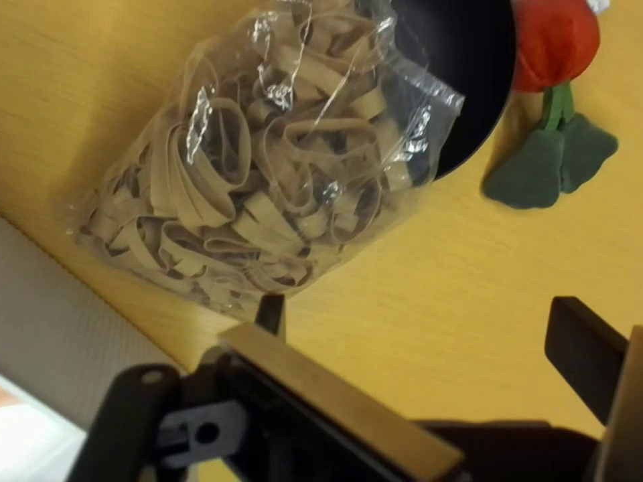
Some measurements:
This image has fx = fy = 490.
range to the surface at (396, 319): 0.493 m
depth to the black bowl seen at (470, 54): 0.385 m
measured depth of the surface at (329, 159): 0.292 m
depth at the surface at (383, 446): 0.077 m
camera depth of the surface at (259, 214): 0.292 m
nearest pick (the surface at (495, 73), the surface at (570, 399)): The surface at (495, 73)
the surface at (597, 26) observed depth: 0.356 m
